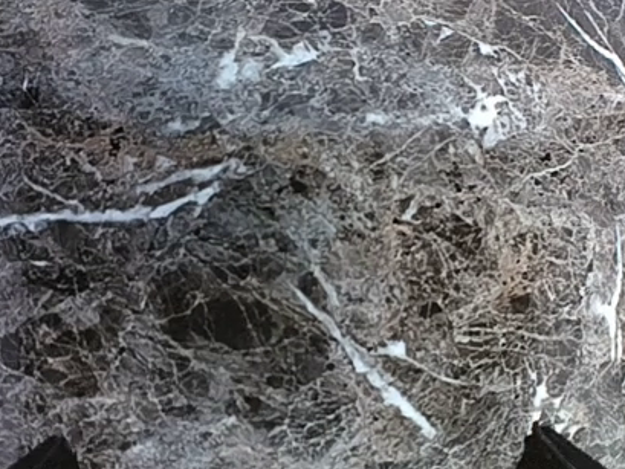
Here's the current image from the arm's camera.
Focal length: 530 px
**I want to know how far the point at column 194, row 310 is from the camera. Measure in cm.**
18.4 centimetres.

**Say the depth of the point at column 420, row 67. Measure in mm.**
221 millimetres.

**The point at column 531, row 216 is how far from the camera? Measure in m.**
0.228 metres.

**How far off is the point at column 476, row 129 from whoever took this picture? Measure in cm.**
22.5 centimetres.

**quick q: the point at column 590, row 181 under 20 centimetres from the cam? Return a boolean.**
False

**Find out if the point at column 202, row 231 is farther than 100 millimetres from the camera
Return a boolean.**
True

